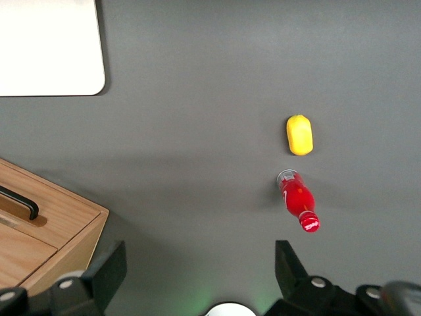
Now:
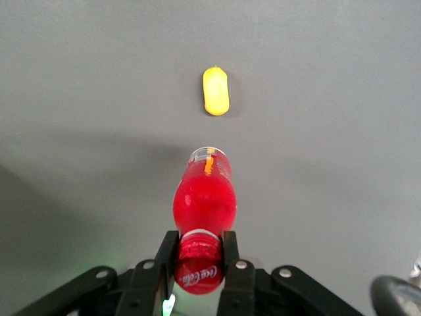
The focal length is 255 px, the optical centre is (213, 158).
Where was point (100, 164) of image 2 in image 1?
[198, 206]
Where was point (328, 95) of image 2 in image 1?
[406, 124]
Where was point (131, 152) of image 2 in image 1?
[224, 193]
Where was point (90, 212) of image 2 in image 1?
[189, 249]
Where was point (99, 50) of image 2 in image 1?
[196, 112]
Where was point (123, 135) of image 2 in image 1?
[217, 180]
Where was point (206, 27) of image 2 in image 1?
[287, 82]
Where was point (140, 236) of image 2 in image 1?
[234, 267]
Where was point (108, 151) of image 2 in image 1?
[204, 194]
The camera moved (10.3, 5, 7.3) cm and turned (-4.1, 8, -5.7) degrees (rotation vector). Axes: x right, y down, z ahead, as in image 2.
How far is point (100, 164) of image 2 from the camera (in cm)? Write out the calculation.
In image 1: (198, 206)
Lens distortion: small
With the camera's turn undone = (198, 206) rotated by (4.1, -8, 5.7) degrees = (158, 185)
Parallax in x = 158 − 100 = 58 px
Pixels from centre = 158 − 213 = -55 px
Depth = (focal length × move right − pixels from centre × move ahead) ÷ parallax = (255 × 10.3 − (-55) × 7.3) ÷ 58 = (2626.5 − (-401.5)) ÷ 58 = 3028 ÷ 58 = 52.2 cm
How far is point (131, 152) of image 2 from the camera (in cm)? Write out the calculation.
In image 1: (224, 193)
Lens distortion: small
With the camera's turn undone = (224, 193) rotated by (4.1, -8, 5.7) degrees = (186, 174)
Parallax in x = 186 − 131 = 55 px
Pixels from centre = 186 − 213 = -27 px
Depth = (focal length × move right − pixels from centre × move ahead) ÷ parallax = (255 × 10.3 − (-27) × 7.3) ÷ 55 = (2626.5 − (-197.1)) ÷ 55 = 2823.6 ÷ 55 = 51.3 cm
